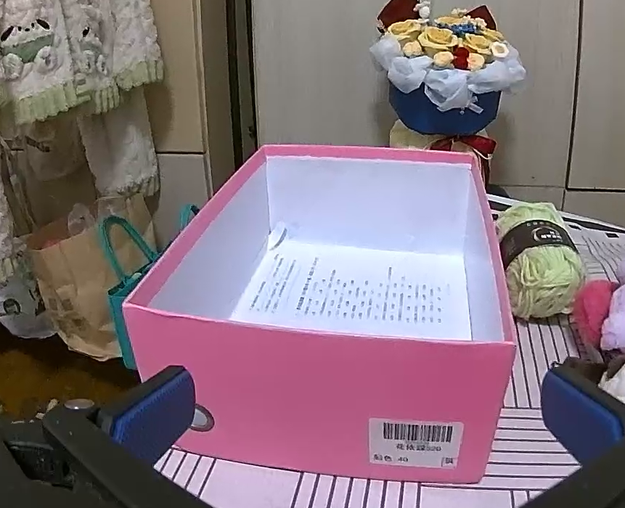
Depth reading at the surface at [566, 347]? (Unit: inches) Answer: About 16.0in.
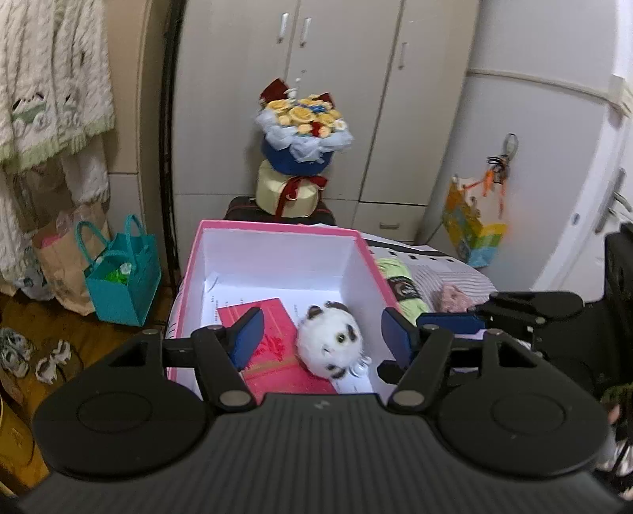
Depth reading at the surface at [464, 320]? (Unit: inches) Answer: About 8.1in.
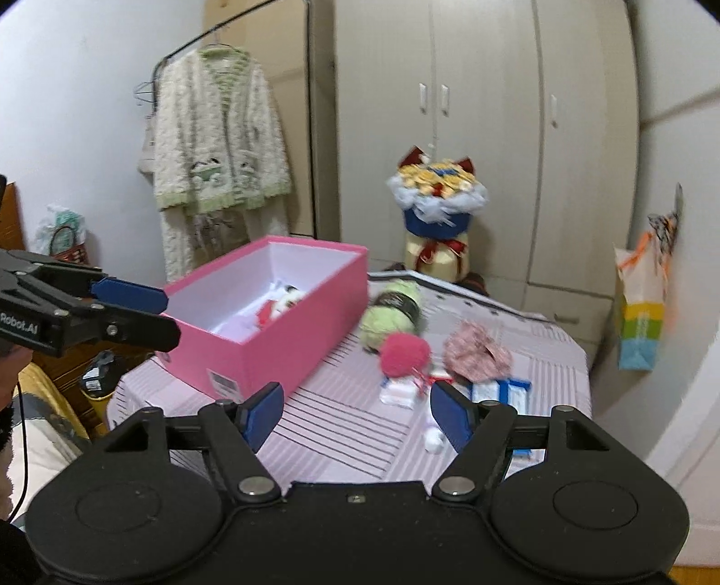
Depth reading at the surface at [541, 209]? (Unit: inches) Answer: About 38.2in.
